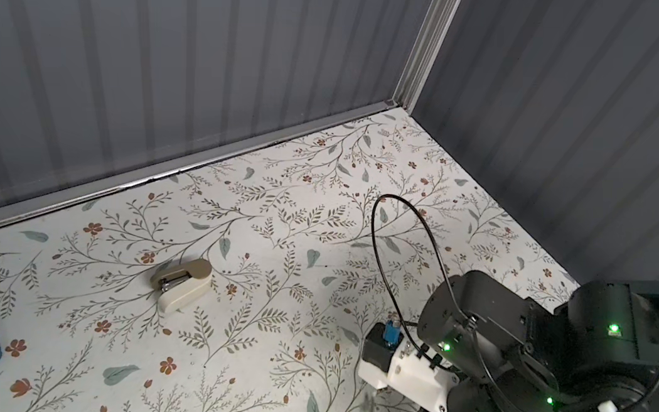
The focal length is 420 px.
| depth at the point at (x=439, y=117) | 0.889 m |
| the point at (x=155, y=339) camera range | 0.483 m |
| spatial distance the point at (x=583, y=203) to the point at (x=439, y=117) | 0.328 m |
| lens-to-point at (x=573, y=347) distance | 0.284 m |
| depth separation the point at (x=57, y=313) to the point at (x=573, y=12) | 0.147 m |
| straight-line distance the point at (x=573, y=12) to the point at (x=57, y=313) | 0.786 m |
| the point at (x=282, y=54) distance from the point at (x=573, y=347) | 0.543 m |
